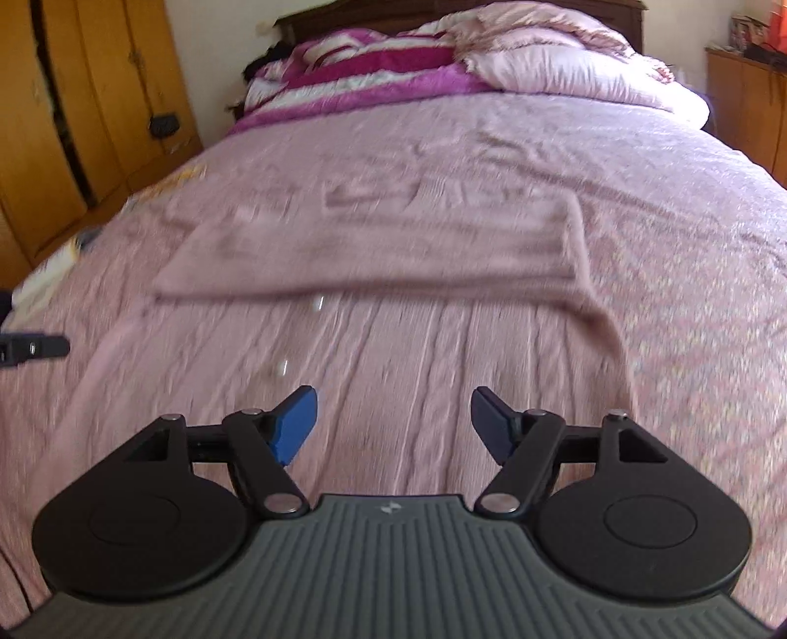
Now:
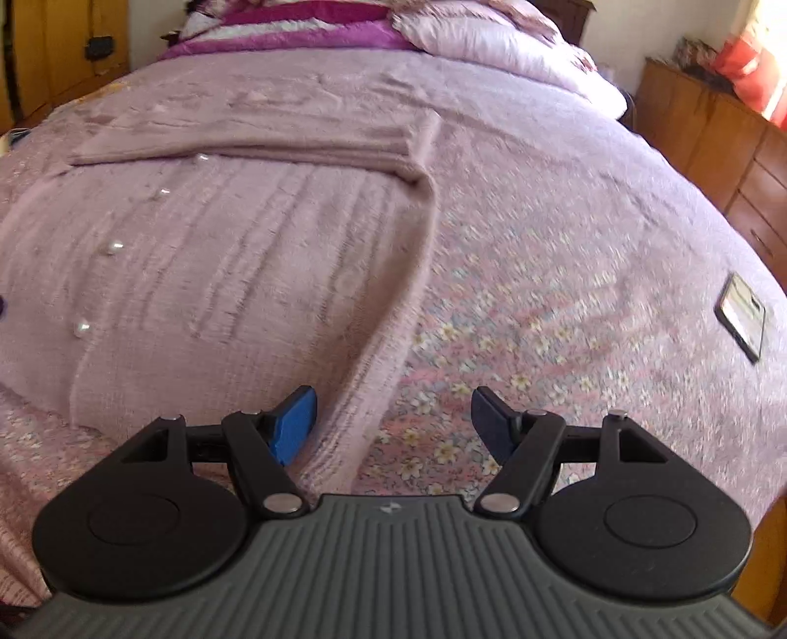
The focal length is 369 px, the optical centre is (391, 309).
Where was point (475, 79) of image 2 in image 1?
[571, 119]
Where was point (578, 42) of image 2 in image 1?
[642, 48]
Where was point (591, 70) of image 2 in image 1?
[670, 80]
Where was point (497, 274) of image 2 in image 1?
[696, 445]
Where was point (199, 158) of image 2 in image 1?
[316, 306]
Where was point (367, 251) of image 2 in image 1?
hidden
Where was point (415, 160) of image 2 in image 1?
[584, 285]
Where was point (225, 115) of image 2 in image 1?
[329, 228]
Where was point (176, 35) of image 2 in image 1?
[240, 106]
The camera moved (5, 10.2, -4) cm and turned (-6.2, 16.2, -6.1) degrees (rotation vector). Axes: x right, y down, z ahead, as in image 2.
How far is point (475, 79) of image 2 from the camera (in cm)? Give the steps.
In image 1: (571, 119)
Lens distortion: too large to triangulate
Depth by eye ≈ 82.2 cm
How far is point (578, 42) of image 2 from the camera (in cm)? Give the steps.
In image 1: (642, 48)
Lens distortion: too large to triangulate
Depth by eye ≈ 155.2 cm
